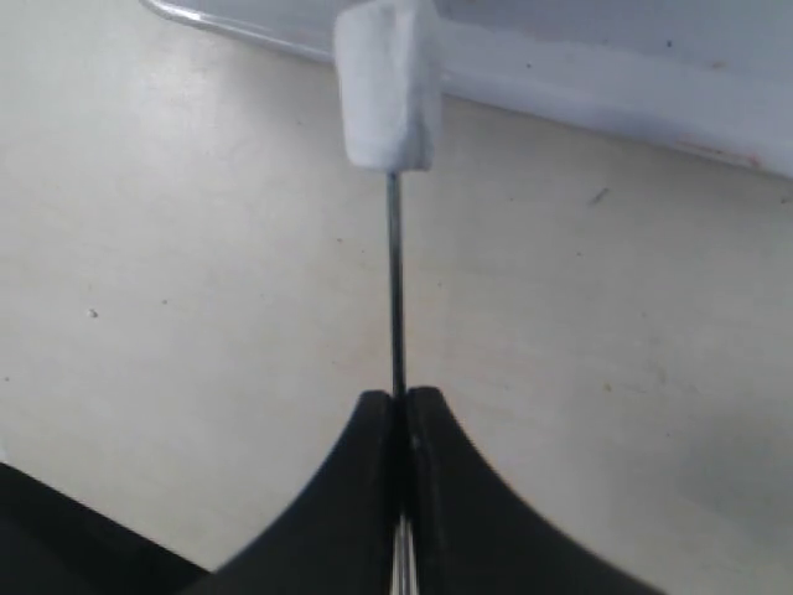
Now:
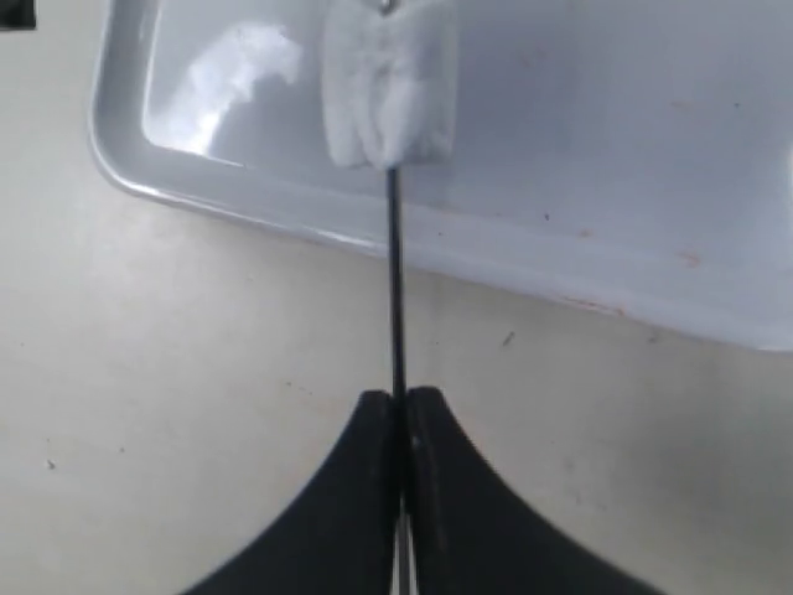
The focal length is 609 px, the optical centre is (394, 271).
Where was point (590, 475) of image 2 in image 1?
[684, 355]
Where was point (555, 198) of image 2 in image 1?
[683, 14]
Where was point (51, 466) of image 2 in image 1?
[94, 315]
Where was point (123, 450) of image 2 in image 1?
[166, 303]
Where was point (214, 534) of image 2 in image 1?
[259, 392]
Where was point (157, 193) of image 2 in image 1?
[195, 15]
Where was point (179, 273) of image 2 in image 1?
[220, 112]
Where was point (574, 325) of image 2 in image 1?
[687, 179]
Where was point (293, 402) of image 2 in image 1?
[343, 260]
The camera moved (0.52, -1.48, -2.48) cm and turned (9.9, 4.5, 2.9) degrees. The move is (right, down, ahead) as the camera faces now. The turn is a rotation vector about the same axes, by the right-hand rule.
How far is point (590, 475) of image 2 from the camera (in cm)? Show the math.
In image 1: (684, 355)
Lens distortion: small
With the camera's turn undone = (684, 355) rotated by (-9.9, -4.5, -2.9) degrees = (643, 447)
Parallax in x = 643 - 590 = 53 px
Pixels from centre = 643 - 394 = 249 px
Depth = (focal length · move right - pixels from centre · move ahead) / parallax = (609 · 0.52 - 249 · (-2.48)) / 53 = (316.68 - (-617.52)) / 53 = 934.2 / 53 = 17.6 cm
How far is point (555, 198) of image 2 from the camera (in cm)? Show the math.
In image 1: (683, 14)
Lens distortion: small
With the camera's turn undone = (683, 14) rotated by (-9.9, -4.5, -2.9) degrees = (603, 125)
Parallax in y = 125 - 198 = -73 px
Pixels from centre = 125 - 271 = -146 px
Depth = (focal length · move down - pixels from centre · move ahead) / parallax = (609 · (-1.48) - (-146) · (-2.48)) / (-73) = (-901.32 - 362.08) / (-73) = -1263.4 / (-73) = 17.3 cm
